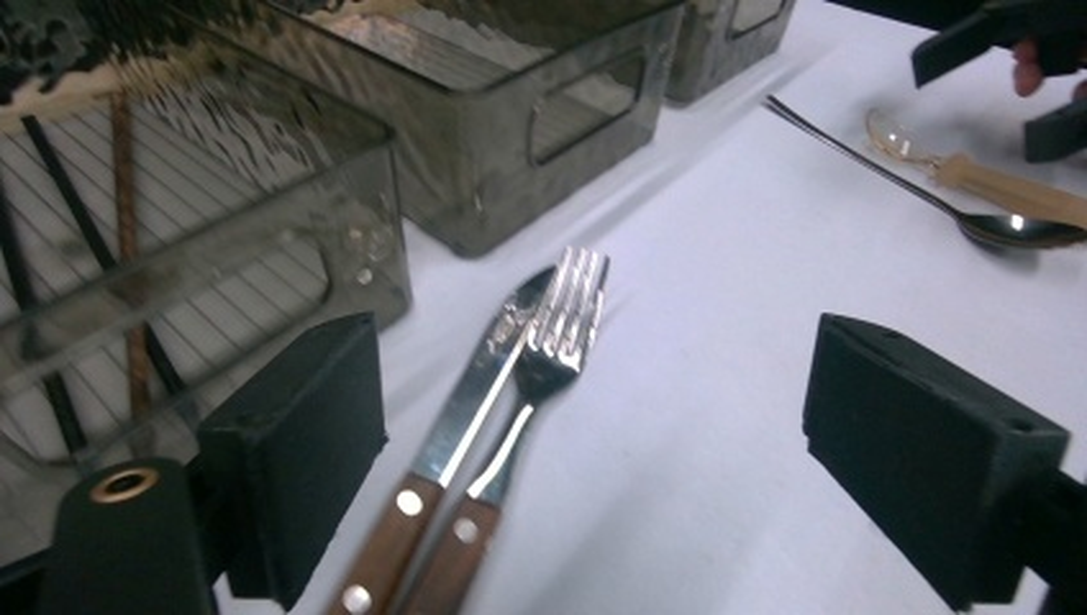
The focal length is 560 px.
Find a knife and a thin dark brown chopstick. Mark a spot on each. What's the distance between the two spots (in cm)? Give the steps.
Knife: pixel (367, 590), depth ≈ 14.4 cm
Thin dark brown chopstick: pixel (16, 265), depth ≈ 22.0 cm
Offset in the image plane ≈ 18.7 cm
Depth offset = 22.0 - 14.4 = 7.6 cm
Total distance = √(offset in the image plane² + depth offset²) = √(18.7² + 7.6²) = 20.2 cm
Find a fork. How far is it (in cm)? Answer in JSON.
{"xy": [565, 324], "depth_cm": 22.3}
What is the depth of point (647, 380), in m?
0.207
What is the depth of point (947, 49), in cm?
31.3
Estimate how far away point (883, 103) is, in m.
0.370
